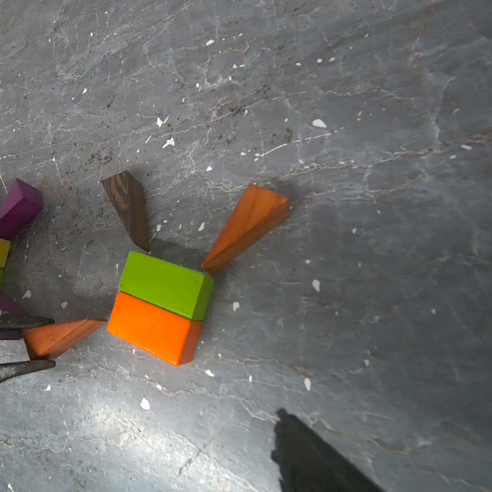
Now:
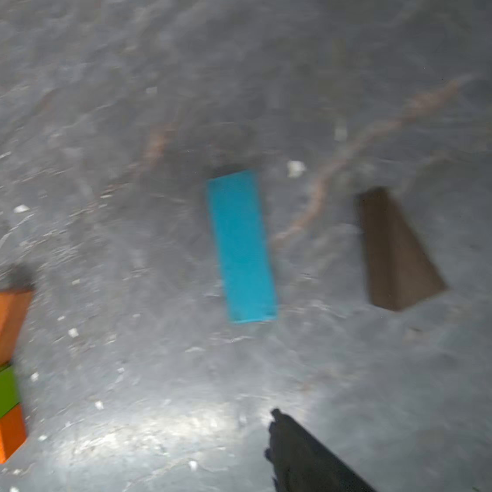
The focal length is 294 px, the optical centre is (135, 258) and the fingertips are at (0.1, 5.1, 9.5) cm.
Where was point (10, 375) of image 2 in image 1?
[211, 287]
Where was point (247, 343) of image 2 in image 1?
out of view
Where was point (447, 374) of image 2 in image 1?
out of view
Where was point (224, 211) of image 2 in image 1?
out of view
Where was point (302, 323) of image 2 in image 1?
out of view
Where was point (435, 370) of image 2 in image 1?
out of view
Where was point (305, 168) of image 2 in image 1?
out of view
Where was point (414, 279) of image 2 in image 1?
out of view
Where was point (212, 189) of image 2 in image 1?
out of view
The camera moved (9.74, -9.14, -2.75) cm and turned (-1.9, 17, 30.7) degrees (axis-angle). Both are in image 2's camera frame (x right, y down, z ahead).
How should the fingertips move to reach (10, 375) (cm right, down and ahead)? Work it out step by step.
In image 1: (211, 287)
Lens distortion: small
Corrected for the turn = (211, 287) rotated by (1.9, -17, -30.7) degrees = (128, 258)
Disparity in x = 128 - 10 = 118 px
Pixels from centre = 128 - 135 = -7 px
Depth = (focal length * move right - pixels from centre * move ahead) / disparity = (294 * 9.74 - (-7) * (-2.75)) / 118 = (2863.56 - 19.25) / 118 = 2844.31 / 118 = 24.1 cm
Right of the camera: about -10.2 cm
Down from the camera: about 8.9 cm
Offset = (right, down, depth) - fingertips = (-10.2, 8.9, 24.1) - (0.1, 5.1, 9.5) = (-10.3, 3.8, 14.6) cm
Is that point where the fingertips would close? no
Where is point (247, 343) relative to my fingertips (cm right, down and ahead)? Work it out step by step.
In image 1: out of view, so can't triangulate
Estimated depth: about 20.6 cm
Right of the camera: about 7.9 cm
Down from the camera: about 5.6 cm
Offset = (right, down, depth) - fingertips = (7.9, 5.6, 20.6) - (0.1, 5.1, 9.5) = (7.8, 0.5, 11.1) cm
Is that point where the fingertips would close? no
